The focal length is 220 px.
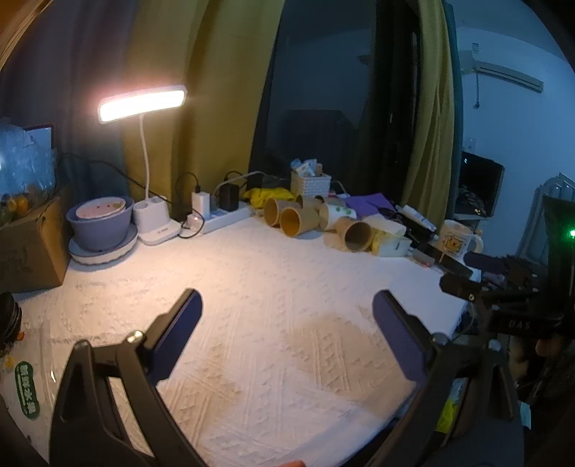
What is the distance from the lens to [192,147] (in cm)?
46.8

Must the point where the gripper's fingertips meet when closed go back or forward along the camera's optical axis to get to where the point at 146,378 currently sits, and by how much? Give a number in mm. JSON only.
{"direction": "back", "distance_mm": 81}

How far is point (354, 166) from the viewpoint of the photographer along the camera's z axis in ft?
3.646

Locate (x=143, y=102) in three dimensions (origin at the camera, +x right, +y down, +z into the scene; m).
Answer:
(-0.223, -0.206, 0.248)

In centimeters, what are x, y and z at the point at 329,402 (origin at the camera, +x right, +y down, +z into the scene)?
(4.7, 17.7, 17.7)

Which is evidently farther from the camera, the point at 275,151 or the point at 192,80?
the point at 275,151

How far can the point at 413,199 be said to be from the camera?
106.3cm

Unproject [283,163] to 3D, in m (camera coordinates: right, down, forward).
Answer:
(-0.005, -0.242, 0.739)

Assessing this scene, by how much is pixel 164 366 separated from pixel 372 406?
8.64 inches

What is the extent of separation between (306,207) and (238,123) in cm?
28.7

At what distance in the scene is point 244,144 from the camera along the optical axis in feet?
1.812

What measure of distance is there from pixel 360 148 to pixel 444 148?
49.6 centimetres

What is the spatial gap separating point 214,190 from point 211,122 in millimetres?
180

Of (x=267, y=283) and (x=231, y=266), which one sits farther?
(x=231, y=266)

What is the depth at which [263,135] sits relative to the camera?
62.6cm

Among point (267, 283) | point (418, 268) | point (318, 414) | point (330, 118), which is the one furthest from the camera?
point (330, 118)

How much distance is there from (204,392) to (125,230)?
352 mm

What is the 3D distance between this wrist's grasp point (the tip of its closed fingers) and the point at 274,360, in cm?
14.8

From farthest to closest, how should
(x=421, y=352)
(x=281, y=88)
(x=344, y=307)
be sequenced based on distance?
(x=281, y=88) > (x=344, y=307) > (x=421, y=352)

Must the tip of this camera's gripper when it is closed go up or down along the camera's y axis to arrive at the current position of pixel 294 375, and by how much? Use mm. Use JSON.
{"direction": "down", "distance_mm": 124}

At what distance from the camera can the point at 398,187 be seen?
1.103 m

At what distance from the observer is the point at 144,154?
35.3 centimetres

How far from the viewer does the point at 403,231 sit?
0.437 metres

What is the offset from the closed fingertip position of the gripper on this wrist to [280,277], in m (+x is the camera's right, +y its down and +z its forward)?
(-0.008, 0.042, 0.247)

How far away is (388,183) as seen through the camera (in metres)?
1.123

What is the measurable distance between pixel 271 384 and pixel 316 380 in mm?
50

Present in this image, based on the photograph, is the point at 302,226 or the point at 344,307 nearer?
the point at 344,307
